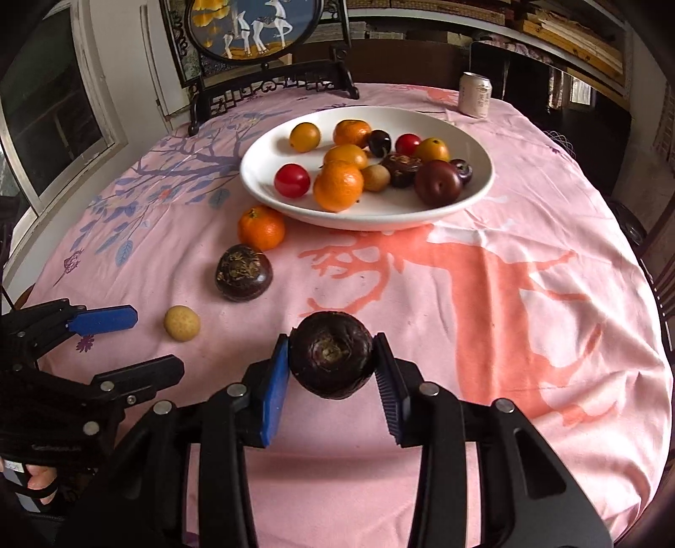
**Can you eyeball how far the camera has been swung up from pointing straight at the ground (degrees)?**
approx. 38 degrees

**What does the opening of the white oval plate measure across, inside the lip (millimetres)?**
approx. 247 millimeters

